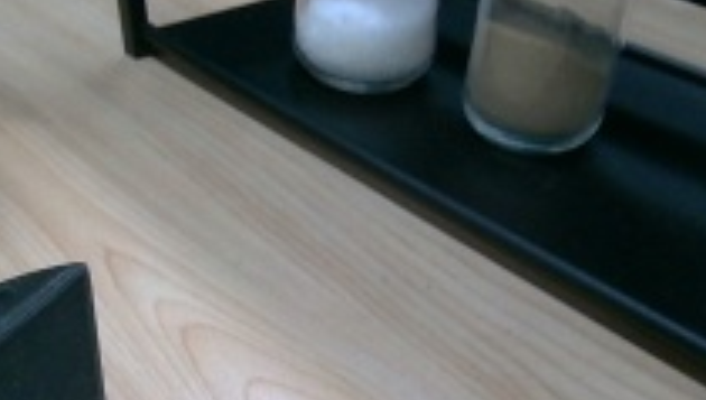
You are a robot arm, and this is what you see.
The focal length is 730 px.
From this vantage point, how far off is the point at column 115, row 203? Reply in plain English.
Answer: It's about 27.2 cm away.
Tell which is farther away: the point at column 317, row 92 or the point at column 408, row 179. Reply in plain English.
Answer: The point at column 317, row 92, it's more distant.
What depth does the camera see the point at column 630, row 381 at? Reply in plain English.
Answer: Somewhere near 21.6 cm.
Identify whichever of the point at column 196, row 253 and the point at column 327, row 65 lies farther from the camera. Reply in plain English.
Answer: My answer is the point at column 327, row 65.
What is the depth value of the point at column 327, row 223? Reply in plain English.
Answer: Close to 27.1 cm.
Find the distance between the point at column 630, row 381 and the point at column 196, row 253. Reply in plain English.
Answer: About 14.7 cm, straight-line.
